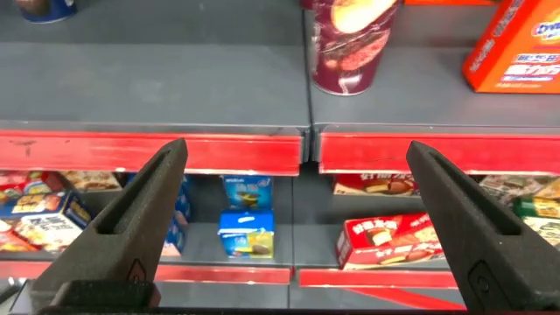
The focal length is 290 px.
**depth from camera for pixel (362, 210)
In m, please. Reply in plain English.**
The distance from the camera to pixel (362, 210) is 0.619 m.

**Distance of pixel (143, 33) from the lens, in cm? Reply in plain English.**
The camera sees pixel (143, 33) at a depth of 38.0 cm.

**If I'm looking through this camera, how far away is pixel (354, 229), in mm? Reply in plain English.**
Pixel (354, 229) has a depth from the camera of 489 mm.

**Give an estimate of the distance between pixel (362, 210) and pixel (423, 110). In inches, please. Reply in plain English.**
Taking depth into account, pixel (362, 210) and pixel (423, 110) are 15.4 in apart.

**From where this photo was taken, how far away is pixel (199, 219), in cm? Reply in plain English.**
Along the camera's viewing axis, pixel (199, 219) is 59.4 cm out.

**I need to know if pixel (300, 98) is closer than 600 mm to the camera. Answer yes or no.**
yes

